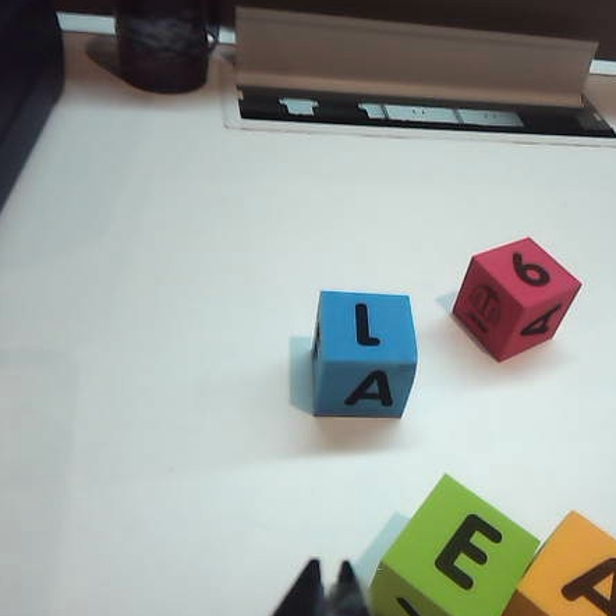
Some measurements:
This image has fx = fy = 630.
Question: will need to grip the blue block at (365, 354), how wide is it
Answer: Close to 5.4 centimetres.

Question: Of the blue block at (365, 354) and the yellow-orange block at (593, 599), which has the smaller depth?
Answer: Going with the yellow-orange block.

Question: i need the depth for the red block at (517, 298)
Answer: Close to 37.2 centimetres.

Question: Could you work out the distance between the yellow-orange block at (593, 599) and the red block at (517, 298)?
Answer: Close to 17.3 centimetres.

